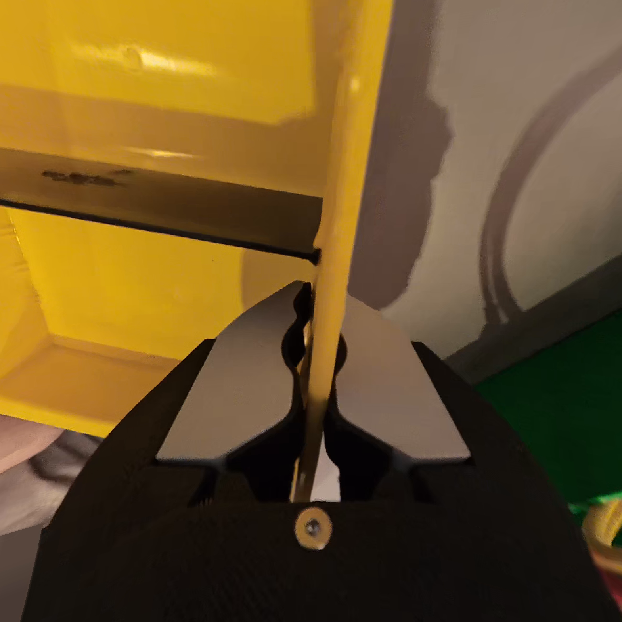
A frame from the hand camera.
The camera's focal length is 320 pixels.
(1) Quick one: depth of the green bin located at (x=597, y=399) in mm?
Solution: It's 160 millimeters away.
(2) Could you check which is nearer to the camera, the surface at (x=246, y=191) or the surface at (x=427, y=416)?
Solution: The surface at (x=427, y=416), by the look of it.
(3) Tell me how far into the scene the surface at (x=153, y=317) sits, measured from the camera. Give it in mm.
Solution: Looks like 198 millimeters.
